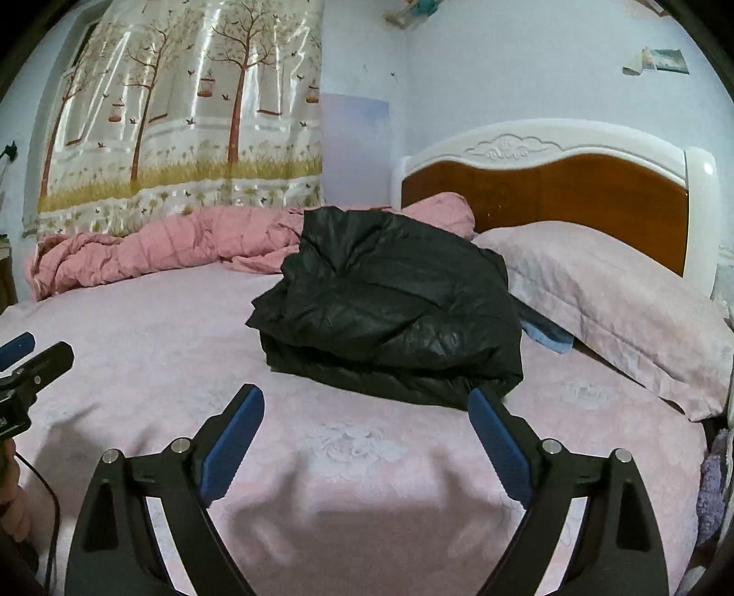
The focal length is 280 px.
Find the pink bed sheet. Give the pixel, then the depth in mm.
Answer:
(138,349), 332 mm

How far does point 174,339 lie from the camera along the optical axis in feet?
1.23

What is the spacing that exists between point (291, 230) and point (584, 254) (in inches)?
28.45

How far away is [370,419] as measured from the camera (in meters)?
0.24

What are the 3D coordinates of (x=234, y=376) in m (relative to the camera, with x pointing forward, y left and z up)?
(0.295, 0.151, -0.077)

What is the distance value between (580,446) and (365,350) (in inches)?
8.37

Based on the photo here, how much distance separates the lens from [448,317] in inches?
9.45

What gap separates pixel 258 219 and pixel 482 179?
0.79 metres

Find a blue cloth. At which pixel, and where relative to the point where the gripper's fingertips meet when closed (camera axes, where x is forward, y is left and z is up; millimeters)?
(546,335), offset (225, -266, -1)

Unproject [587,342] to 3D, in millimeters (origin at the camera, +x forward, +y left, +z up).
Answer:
(295, -302, -45)

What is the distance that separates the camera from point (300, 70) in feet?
3.18

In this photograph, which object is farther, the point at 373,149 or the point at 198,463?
the point at 373,149

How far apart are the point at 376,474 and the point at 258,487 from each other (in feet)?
0.28

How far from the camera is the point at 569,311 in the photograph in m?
0.32

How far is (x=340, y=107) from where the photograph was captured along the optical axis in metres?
1.17

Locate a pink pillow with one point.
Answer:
[615,298]

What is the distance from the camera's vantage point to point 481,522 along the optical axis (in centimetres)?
13.0

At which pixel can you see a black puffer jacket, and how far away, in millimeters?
(390, 317), 239 millimeters

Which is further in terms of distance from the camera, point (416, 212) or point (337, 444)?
point (416, 212)

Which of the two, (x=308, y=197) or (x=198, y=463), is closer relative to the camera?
(x=198, y=463)

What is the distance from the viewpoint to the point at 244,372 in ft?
1.00
